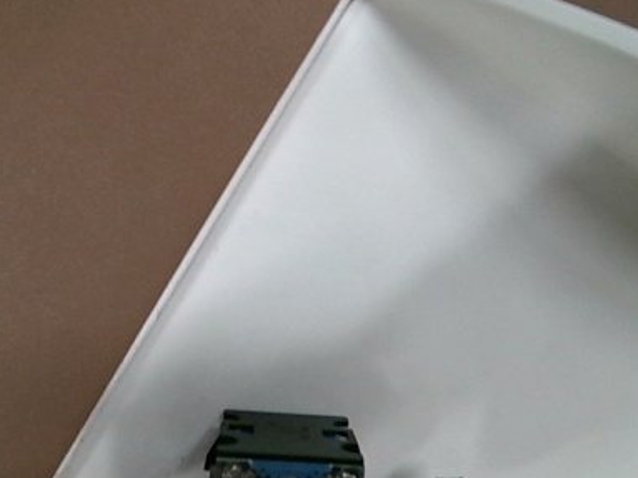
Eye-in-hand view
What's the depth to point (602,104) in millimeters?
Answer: 144 mm.
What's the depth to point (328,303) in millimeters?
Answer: 163 mm.
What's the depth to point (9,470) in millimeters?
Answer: 243 mm.
